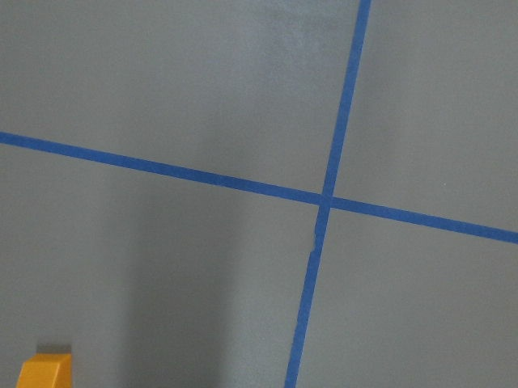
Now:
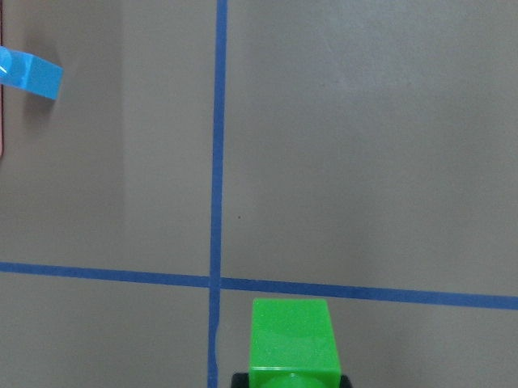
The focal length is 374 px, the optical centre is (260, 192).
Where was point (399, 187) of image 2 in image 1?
[68, 52]
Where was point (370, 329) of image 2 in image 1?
[19, 173]
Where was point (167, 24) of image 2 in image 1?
out of view
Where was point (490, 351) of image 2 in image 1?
[114, 203]
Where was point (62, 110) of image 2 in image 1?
out of view
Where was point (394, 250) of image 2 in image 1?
[53, 107]
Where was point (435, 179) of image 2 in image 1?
[98, 51]
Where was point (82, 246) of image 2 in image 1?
out of view
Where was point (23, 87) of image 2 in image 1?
out of view
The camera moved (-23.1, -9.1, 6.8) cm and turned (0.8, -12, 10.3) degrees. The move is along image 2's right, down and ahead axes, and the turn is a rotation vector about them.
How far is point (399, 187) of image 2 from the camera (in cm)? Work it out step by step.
In image 1: (68, 52)
Lens distortion: small
Without the rotation = (68, 52) rotated by (-0.8, 12, -10.3) degrees = (140, 96)
Shift in x = 140 - 399 = -259 px
Pixels from centre = 140 - 260 = -120 px
Depth = (focal length × move right - pixels from centre × move ahead) / shift = (374 × (-23.1) - (-120) × 6.8) / (-259) = (-8639.4 - (-816)) / (-259) = -7823.4 / (-259) = 30.2 cm
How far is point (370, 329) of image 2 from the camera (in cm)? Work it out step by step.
In image 1: (19, 173)
Lens distortion: small
Without the rotation = (19, 173) rotated by (-0.8, 12, -10.3) degrees = (118, 212)
Shift in x = 118 - 370 = -252 px
Pixels from centre = 118 - 260 = -142 px
Depth = (focal length × move right - pixels from centre × move ahead) / shift = (374 × (-23.1) - (-142) × 6.8) / (-252) = (-8639.4 - (-965.6)) / (-252) = -7673.8 / (-252) = 30.5 cm
